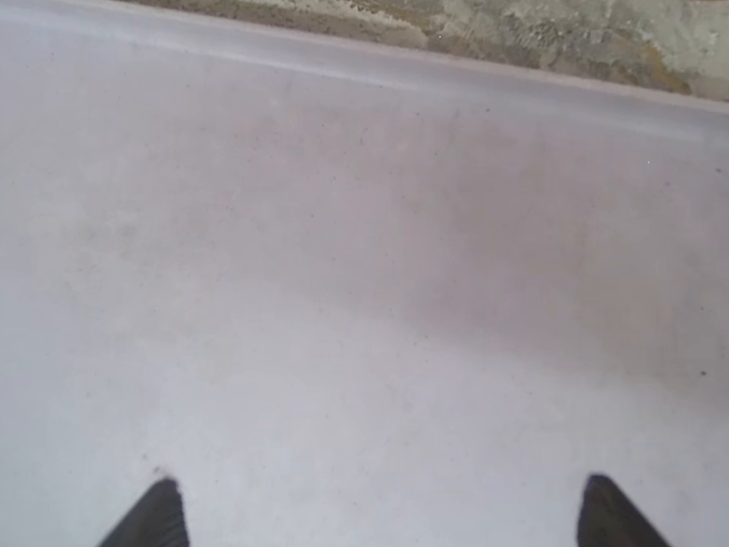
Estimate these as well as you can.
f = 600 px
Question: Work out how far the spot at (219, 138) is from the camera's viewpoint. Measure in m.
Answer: 0.197 meters

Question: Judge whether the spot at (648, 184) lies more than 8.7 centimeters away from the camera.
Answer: yes

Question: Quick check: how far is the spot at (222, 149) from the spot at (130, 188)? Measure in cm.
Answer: 3.5 centimeters

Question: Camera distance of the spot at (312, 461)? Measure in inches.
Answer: 7.8 inches

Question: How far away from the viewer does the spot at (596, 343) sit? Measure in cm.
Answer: 18.2 centimeters

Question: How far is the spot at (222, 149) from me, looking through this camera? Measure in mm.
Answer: 197 millimeters

